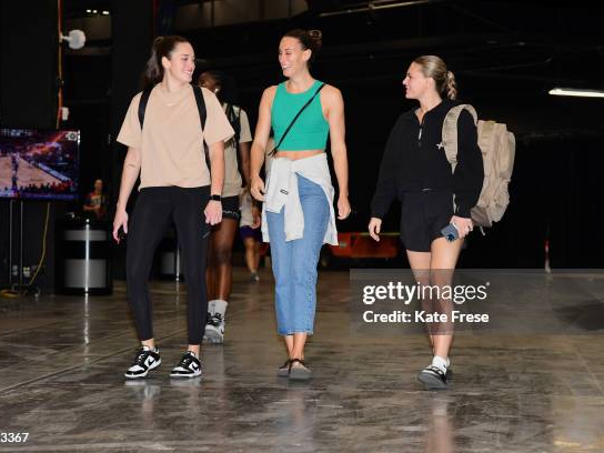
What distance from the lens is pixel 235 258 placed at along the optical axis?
21984mm

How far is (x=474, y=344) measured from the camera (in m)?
6.71

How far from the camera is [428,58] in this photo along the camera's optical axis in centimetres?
515

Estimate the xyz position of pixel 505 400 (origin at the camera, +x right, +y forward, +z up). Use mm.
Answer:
(881, 4543, -752)

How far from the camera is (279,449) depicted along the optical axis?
351 centimetres

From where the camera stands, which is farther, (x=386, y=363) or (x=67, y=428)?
(x=386, y=363)

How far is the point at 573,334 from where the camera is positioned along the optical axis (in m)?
7.39

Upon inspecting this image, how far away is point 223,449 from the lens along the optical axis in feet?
11.5

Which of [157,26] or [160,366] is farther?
[157,26]

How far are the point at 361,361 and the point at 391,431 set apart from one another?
1.96 metres

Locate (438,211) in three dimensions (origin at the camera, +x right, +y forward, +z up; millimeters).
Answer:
(640, 4938, 71)

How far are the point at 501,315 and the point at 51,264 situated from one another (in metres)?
4.97

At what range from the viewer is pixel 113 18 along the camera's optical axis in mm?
13018

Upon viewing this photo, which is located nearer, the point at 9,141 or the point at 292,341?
the point at 292,341

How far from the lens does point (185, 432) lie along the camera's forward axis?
3.78 meters

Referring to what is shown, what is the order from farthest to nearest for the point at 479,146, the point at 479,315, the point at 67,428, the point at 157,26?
1. the point at 157,26
2. the point at 479,315
3. the point at 479,146
4. the point at 67,428

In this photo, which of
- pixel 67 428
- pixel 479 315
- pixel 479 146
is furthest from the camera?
pixel 479 315

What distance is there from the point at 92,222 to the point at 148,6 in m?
3.44

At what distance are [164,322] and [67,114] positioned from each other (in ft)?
14.1

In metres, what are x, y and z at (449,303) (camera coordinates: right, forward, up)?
(0.70, 5.01, -0.37)

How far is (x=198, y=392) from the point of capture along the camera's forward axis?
465 cm

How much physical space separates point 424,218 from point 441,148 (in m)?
0.34

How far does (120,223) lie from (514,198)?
684 inches
